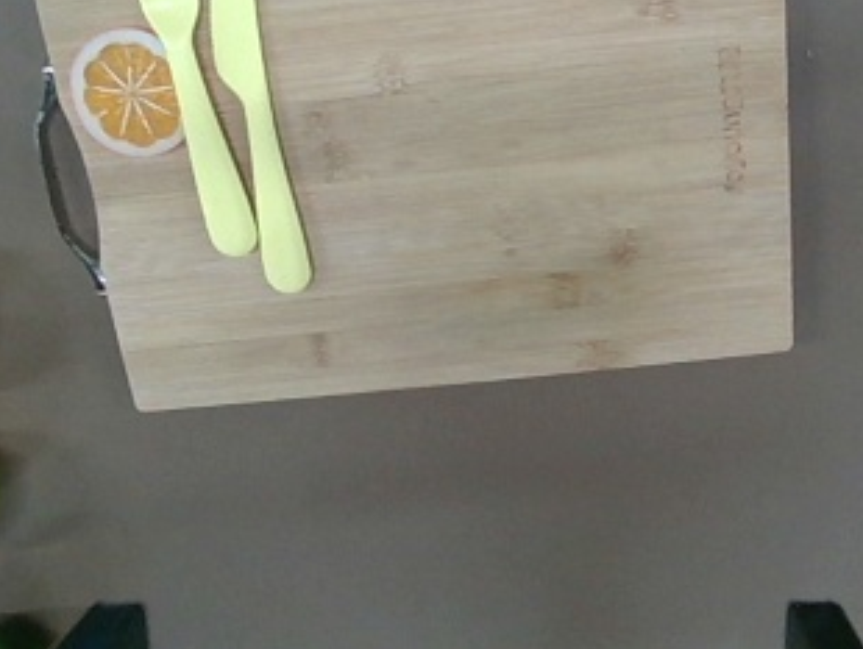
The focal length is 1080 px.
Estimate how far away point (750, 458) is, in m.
0.562
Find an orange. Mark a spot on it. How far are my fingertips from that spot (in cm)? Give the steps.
Where the fingertips would meet: pixel (470, 626), depth ≈ 16.4 cm
Orange: pixel (123, 93), depth ≈ 47.8 cm
Ahead = object depth − fingertip depth = 47.8 − 16.4 = 31.4 cm
Right of the fingertips ≈ -17.4 cm
Down from the fingertips ≈ -11.8 cm
Straight-line distance = √(ahead² + right² + down²) = √(31.4² + (-17.4)² + (-11.8)²) = 37.8 cm
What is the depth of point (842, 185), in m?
0.515
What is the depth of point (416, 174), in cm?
49.6
